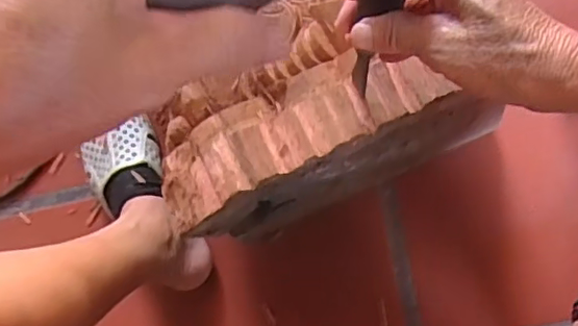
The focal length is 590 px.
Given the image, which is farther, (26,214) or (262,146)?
(26,214)

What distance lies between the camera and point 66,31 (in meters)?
0.170

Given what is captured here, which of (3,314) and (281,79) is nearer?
(3,314)

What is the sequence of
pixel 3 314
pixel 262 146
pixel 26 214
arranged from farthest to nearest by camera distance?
pixel 26 214 > pixel 262 146 > pixel 3 314

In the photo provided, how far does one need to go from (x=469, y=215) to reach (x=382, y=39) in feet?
1.090

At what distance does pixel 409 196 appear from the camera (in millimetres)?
619

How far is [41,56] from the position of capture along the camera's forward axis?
0.547 ft

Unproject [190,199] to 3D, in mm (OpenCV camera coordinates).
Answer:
(-75, 31, 483)

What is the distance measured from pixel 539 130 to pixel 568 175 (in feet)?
0.181

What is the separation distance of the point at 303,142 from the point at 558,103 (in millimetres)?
192

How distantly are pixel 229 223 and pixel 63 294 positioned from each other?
15.1 cm

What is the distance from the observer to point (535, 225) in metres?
0.579

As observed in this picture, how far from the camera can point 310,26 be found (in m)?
0.450

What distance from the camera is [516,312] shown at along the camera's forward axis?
0.572 metres

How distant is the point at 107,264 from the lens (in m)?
0.486

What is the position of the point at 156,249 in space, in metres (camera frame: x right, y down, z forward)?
(-0.122, 0.084, 0.580)

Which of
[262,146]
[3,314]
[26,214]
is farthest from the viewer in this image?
[26,214]

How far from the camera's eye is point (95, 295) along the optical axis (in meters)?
0.450

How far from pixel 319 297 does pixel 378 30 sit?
1.250ft

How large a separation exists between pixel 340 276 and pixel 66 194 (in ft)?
1.123

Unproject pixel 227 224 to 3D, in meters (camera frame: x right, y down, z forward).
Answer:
(-0.049, 0.054, 0.510)

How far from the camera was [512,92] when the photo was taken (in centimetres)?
28.6
